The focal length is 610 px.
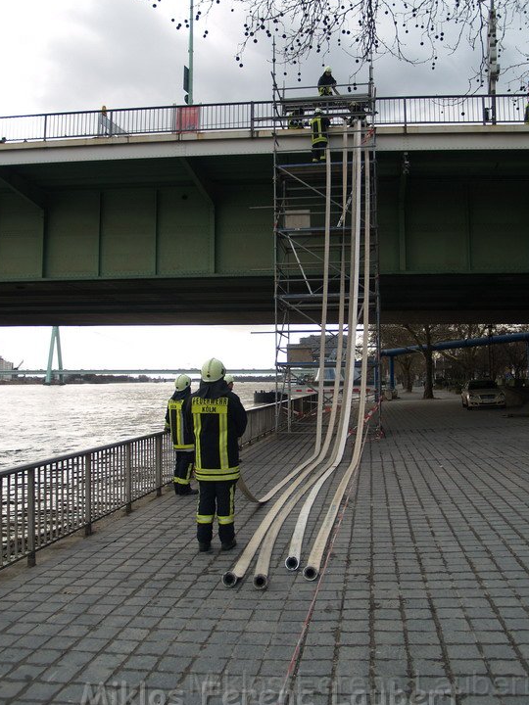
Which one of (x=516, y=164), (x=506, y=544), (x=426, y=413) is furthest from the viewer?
(x=426, y=413)

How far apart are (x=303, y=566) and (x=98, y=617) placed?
1.82 m

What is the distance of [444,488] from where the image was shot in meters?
8.77

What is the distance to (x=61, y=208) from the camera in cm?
1572

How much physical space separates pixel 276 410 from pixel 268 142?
281 inches

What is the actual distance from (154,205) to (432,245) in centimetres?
702

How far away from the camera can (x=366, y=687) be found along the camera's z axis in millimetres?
3192

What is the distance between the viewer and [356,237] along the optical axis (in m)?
12.4

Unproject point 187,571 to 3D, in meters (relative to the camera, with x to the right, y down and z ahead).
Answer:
(-0.66, 1.88, 5.27)

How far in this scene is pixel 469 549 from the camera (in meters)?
5.61

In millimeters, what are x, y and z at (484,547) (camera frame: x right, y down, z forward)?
(2039, 1811, 5657)

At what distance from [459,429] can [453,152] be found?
8347 millimetres

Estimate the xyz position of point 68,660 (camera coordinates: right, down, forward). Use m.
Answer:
(-1.15, 1.80, 3.60)

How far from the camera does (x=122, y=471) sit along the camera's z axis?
7797 millimetres

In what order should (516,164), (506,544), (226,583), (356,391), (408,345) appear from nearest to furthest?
1. (226,583)
2. (506,544)
3. (516,164)
4. (356,391)
5. (408,345)

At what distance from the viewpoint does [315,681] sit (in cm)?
328

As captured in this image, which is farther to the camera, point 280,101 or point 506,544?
point 280,101

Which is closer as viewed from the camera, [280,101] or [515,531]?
[515,531]

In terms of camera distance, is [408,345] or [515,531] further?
[408,345]

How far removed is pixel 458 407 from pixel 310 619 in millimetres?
27527

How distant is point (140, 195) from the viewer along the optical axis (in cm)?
1551

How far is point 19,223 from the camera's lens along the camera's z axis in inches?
620

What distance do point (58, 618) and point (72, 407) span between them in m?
46.6
